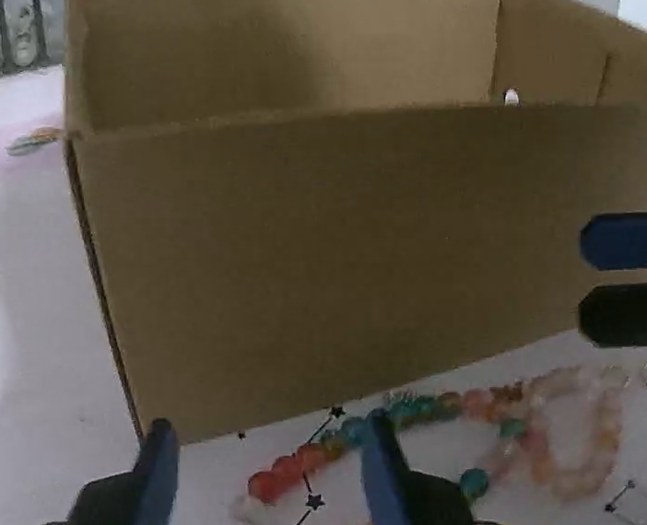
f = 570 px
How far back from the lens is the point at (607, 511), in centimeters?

16.2cm.

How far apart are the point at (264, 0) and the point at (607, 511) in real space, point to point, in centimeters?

31.2cm.

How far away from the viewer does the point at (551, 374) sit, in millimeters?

211mm.

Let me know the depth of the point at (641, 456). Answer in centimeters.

18.1cm.

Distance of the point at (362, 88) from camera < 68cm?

Yes.

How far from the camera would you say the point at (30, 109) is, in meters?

0.406m.

